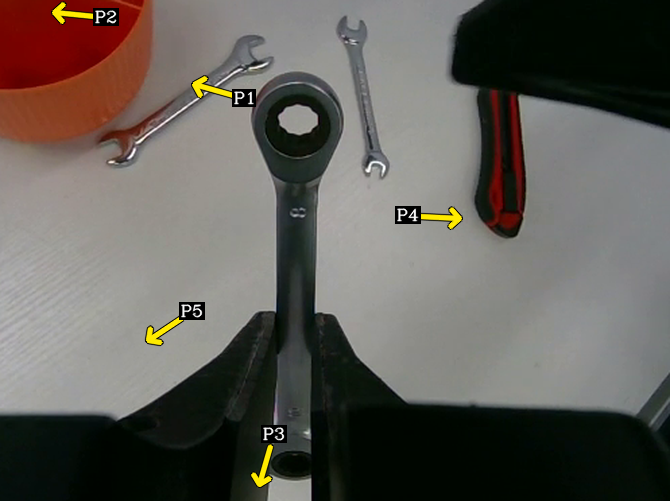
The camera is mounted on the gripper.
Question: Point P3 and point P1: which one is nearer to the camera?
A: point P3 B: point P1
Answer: A

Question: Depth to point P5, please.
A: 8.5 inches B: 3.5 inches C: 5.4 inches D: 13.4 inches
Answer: D

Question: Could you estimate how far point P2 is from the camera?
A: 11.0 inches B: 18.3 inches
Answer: A

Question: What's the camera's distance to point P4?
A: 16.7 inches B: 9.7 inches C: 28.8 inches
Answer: A

